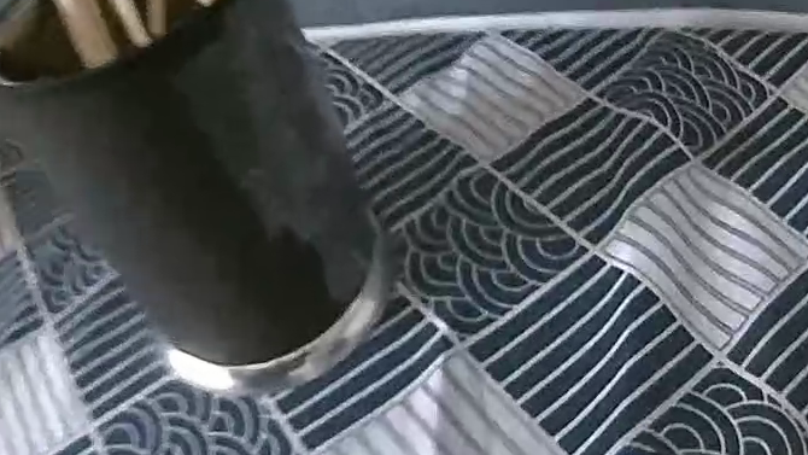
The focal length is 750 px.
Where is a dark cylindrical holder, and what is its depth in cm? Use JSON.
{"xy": [200, 164], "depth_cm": 22.6}
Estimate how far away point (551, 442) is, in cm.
25.4
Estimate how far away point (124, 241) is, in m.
0.254
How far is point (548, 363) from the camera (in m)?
0.275
